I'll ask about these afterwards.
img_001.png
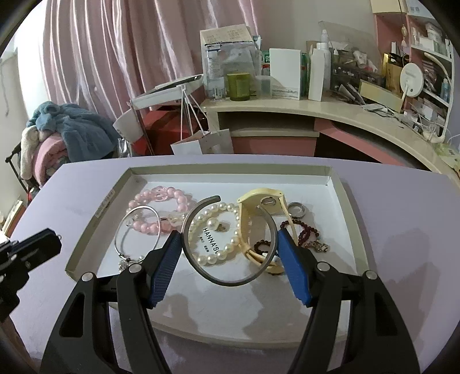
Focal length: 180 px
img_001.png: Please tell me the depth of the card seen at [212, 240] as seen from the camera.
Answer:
17.3 cm
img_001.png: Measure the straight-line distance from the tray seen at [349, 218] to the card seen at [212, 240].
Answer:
14.3 cm
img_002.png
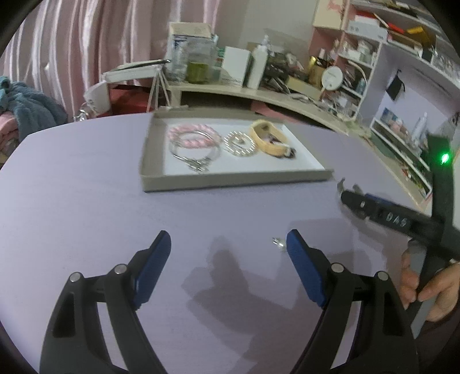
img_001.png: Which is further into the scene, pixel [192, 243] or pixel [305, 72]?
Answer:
Pixel [305, 72]
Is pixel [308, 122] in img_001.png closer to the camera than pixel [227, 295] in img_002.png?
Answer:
Nope
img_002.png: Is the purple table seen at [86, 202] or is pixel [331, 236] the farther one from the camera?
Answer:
Pixel [331, 236]
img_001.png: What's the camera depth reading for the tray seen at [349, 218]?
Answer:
14.9 cm
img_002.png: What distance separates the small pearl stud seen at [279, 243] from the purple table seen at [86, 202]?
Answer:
23.8 cm
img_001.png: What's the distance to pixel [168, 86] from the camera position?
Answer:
52.1 cm
